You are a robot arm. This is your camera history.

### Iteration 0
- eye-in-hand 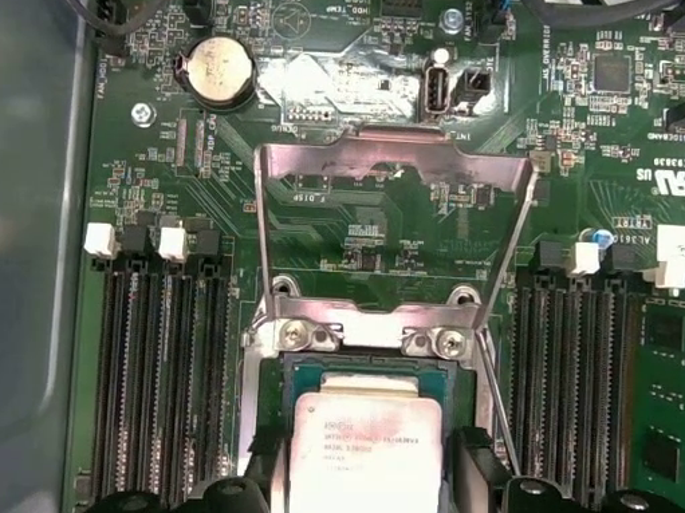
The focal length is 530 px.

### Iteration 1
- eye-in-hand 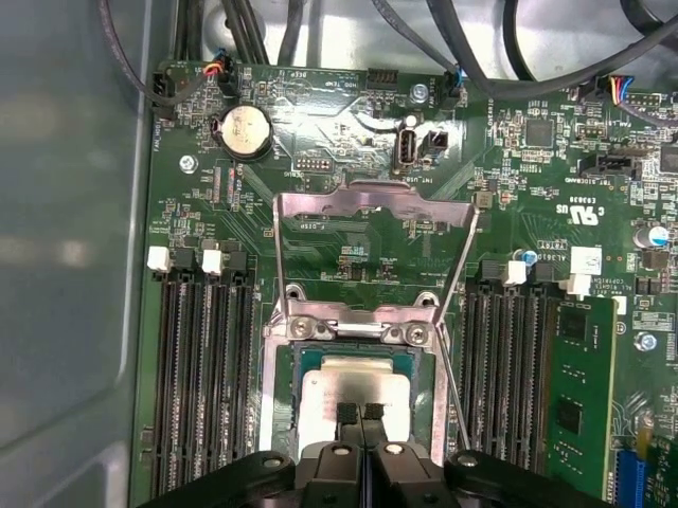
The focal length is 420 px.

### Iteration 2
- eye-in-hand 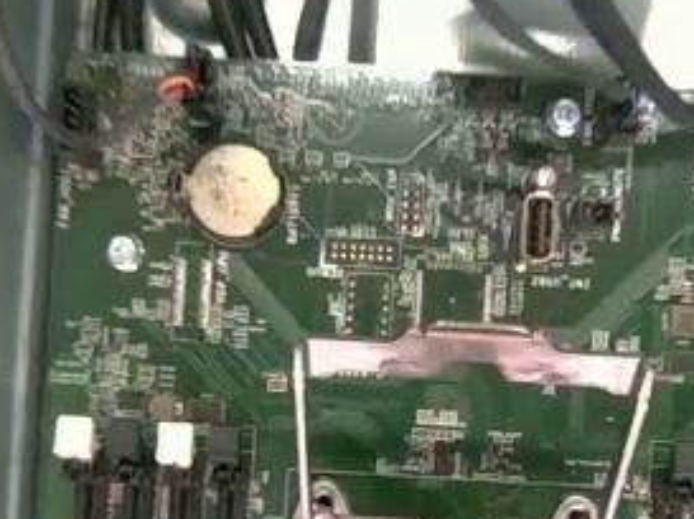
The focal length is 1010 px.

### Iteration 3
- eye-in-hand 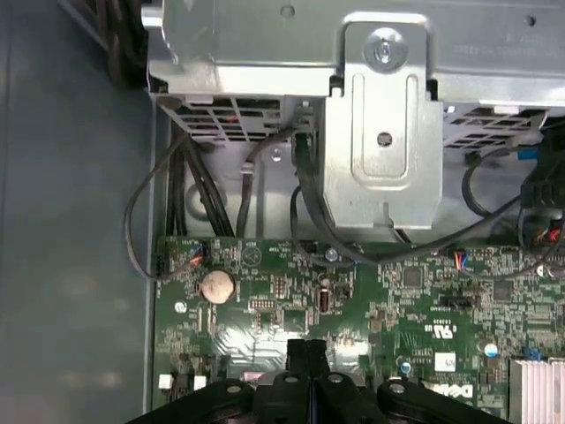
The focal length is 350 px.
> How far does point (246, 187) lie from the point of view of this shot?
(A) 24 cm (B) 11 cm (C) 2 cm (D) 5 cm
A
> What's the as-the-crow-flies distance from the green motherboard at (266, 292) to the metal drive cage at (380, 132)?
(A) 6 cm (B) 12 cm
B
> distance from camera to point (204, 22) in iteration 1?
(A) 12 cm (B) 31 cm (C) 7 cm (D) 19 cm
D
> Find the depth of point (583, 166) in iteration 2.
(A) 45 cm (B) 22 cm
B
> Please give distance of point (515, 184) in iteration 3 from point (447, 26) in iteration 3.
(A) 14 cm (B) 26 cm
A
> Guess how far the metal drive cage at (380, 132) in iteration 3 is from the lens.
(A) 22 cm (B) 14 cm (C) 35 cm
B
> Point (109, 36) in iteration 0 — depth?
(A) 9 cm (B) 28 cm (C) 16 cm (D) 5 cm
C
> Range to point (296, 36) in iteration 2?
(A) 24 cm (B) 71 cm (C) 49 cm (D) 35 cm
A
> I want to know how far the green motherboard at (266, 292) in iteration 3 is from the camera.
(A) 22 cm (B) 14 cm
A
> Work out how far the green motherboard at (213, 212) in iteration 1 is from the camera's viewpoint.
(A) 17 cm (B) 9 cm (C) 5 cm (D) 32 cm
A
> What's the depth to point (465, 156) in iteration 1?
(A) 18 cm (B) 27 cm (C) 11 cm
A
